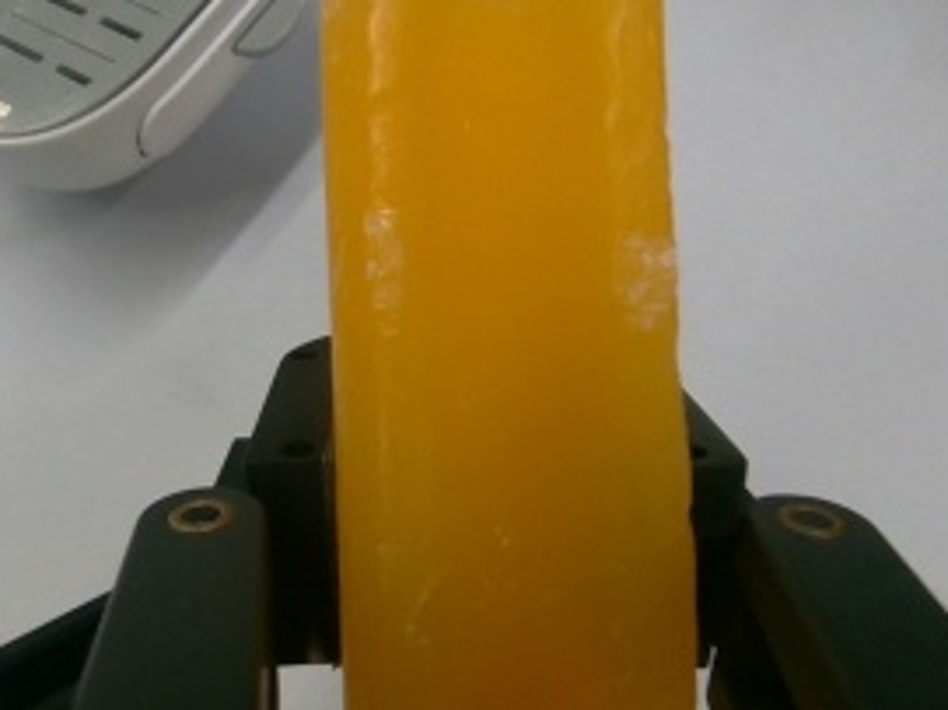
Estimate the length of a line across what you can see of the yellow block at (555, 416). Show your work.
Real size ≈ 3.4 cm
Edge pixels: (339, 424), (681, 412)
Size in the image = √((681 - 339)² + (424 - 412)²) = 342 px
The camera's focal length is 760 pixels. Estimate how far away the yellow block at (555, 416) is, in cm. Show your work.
Depth = focal length · real size / size in the image = 760 · 3.4 / 342 = 7.6 cm
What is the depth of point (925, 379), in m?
0.219
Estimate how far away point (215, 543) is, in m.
0.073
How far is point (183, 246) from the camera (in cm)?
21.5
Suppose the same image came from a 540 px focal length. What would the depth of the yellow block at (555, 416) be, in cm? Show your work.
Depth = focal length · real size / size in the image = 540 · 3.4 / 342 = 5.4 cm
